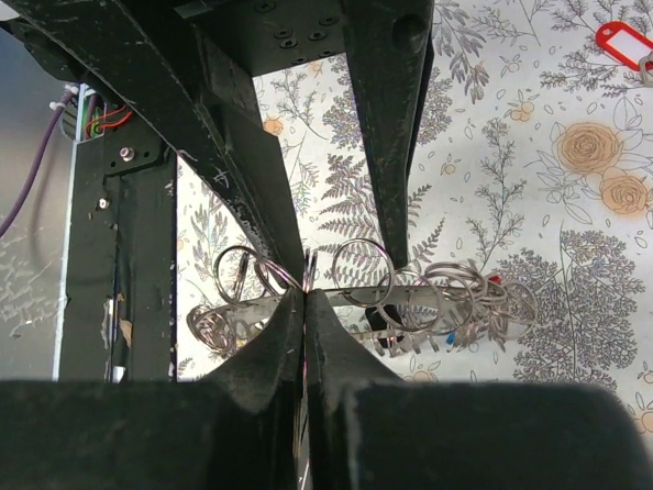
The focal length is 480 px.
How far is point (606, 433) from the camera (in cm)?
3.1
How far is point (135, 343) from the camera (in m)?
0.412
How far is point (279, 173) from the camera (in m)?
0.167
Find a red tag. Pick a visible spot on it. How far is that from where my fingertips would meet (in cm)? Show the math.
Where the fingertips would meet: pixel (305, 299), depth ≈ 14.9 cm
Red tag: pixel (622, 42), depth ≈ 33.9 cm
Ahead = object depth - fingertip depth = 33.9 - 14.9 = 19.0 cm
Right of the fingertips ≈ 22.8 cm
Down from the fingertips ≈ -16.1 cm
Distance = √(ahead² + right² + down²) = √(19.0² + 22.8² + (-16.1)²) = 33.8 cm
